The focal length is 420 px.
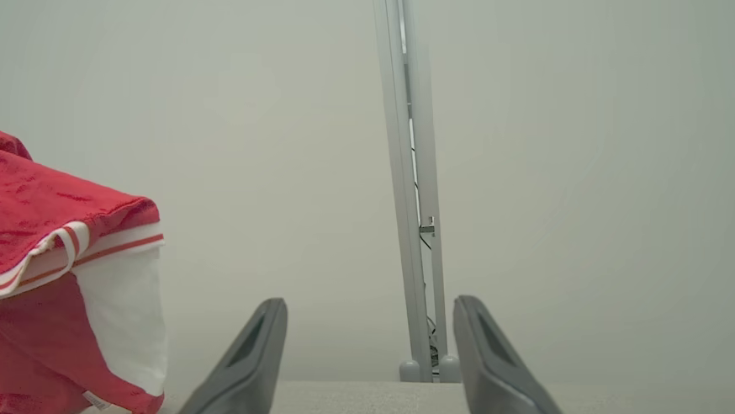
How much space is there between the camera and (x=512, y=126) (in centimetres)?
63.1

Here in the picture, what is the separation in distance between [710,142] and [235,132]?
714 millimetres

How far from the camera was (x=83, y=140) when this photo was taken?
753 mm

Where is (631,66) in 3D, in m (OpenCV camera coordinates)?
(0.366, -0.194, 0.585)

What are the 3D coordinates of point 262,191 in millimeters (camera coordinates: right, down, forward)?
(-179, -26, 716)

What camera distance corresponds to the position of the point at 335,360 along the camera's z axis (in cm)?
75.7

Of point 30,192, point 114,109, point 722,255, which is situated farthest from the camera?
point 114,109

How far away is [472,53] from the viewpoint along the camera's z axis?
2.042ft

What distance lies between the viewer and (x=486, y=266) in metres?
0.680

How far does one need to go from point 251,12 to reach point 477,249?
0.517 m

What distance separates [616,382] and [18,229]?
810mm

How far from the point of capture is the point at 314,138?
26.94 inches

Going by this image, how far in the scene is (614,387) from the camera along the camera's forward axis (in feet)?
1.361

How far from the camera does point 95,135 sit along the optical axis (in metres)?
0.747

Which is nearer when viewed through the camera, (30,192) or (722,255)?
(30,192)

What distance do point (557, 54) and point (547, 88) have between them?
47mm

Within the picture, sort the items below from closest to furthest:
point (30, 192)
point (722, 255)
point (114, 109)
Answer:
point (30, 192), point (722, 255), point (114, 109)

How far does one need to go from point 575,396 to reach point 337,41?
565mm

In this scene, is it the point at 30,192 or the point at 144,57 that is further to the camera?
the point at 144,57

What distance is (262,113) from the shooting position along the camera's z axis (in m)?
0.690

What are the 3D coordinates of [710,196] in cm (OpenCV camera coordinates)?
(49.5, -1.5, 59.3)

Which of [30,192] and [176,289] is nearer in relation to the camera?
[30,192]

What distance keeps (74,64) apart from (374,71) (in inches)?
20.85
